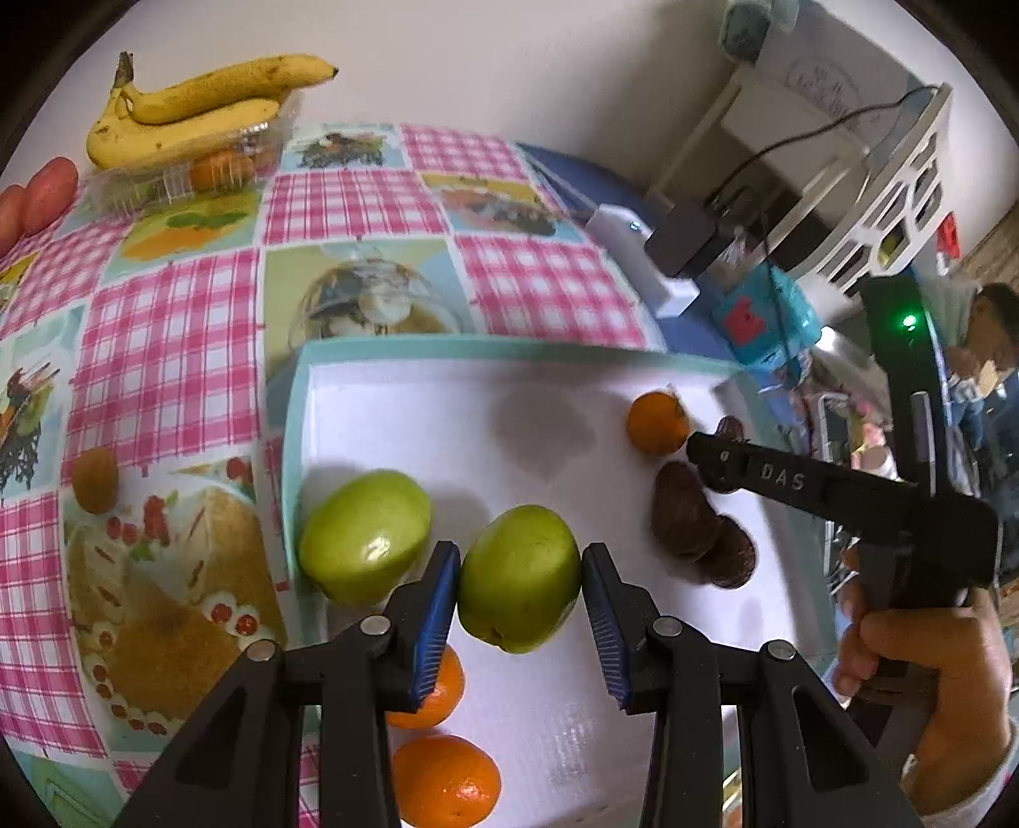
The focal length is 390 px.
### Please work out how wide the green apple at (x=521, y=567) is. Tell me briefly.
I'd say 34 mm.

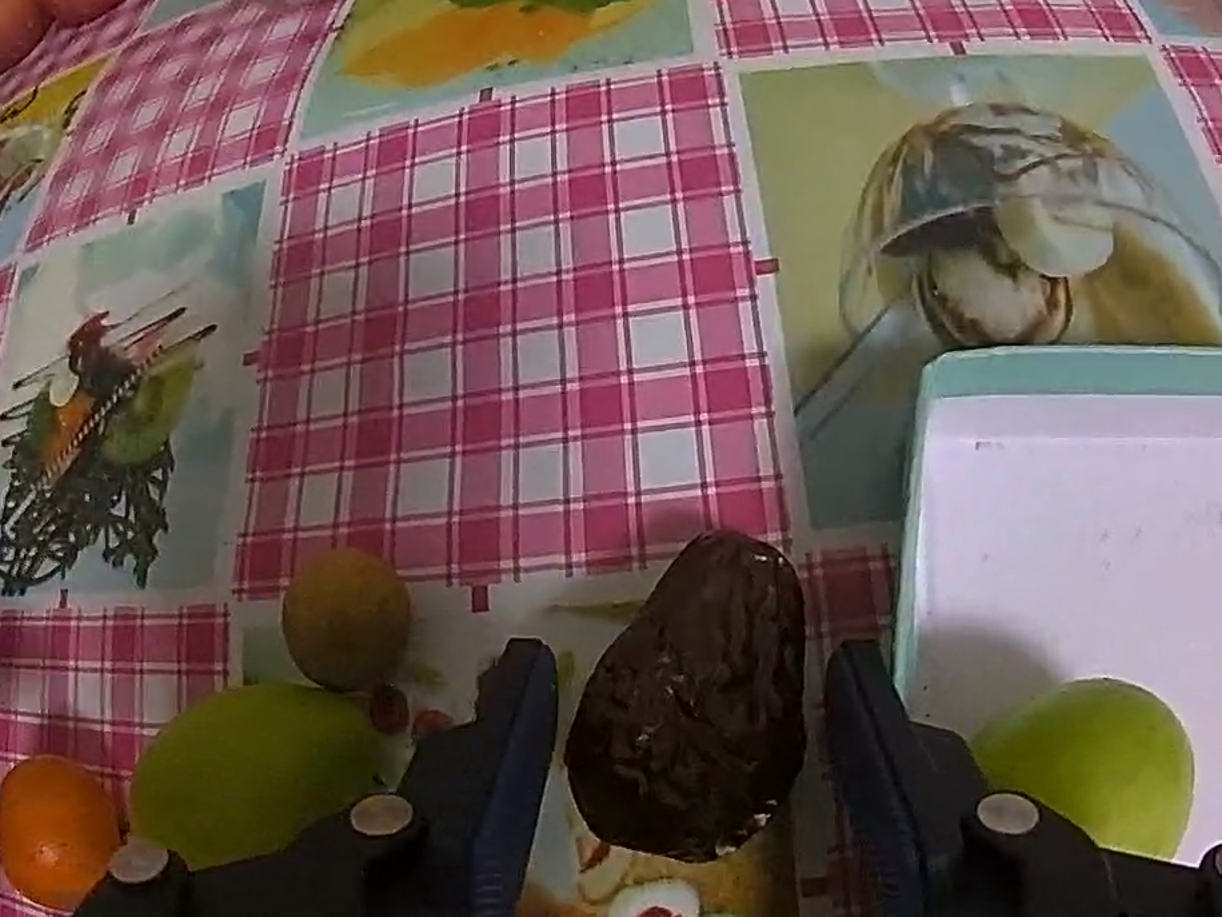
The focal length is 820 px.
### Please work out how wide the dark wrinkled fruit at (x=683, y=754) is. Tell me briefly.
I'd say 33 mm.

